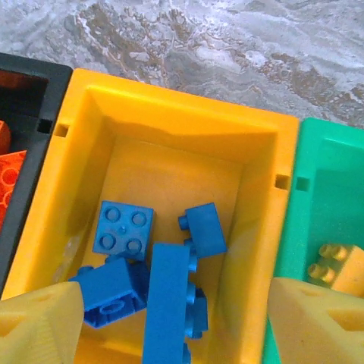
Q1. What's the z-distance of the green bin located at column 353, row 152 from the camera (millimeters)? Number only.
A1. 155

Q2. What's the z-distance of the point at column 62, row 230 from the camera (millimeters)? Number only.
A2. 160

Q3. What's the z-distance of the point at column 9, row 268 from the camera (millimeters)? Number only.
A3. 136

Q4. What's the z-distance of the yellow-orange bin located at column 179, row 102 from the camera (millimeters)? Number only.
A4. 150

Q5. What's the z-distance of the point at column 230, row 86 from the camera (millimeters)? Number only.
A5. 236

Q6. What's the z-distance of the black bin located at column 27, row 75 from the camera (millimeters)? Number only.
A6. 153

